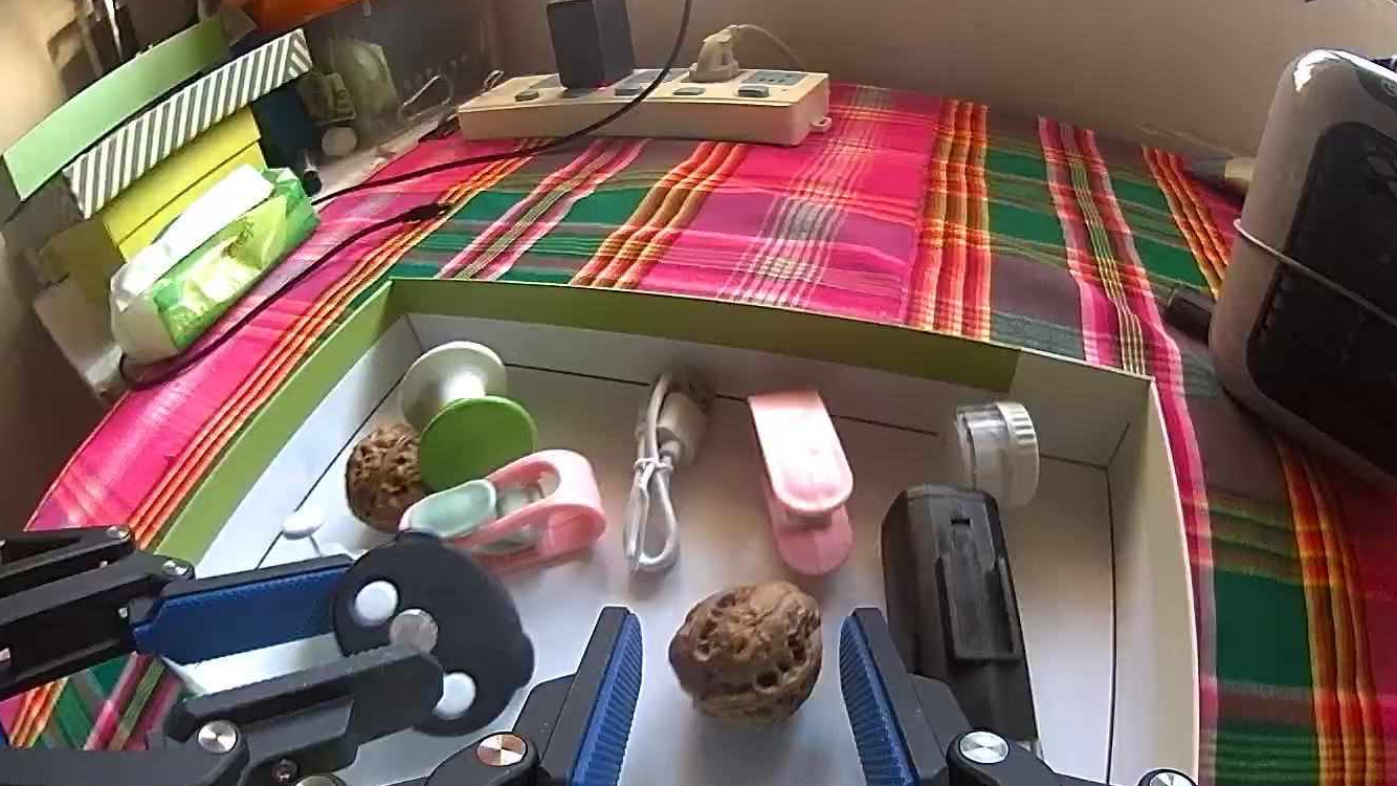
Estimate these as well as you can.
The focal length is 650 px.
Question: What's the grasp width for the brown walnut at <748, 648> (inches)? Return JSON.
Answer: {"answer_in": 1.2}

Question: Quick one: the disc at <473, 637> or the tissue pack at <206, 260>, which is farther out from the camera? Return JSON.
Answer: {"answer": "tissue pack"}

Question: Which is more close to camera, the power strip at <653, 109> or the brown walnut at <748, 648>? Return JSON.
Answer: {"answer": "brown walnut"}

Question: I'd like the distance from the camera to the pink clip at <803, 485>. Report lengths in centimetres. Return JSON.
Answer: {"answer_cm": 13.8}

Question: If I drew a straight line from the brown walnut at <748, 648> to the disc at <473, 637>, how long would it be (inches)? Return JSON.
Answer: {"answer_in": 2.4}

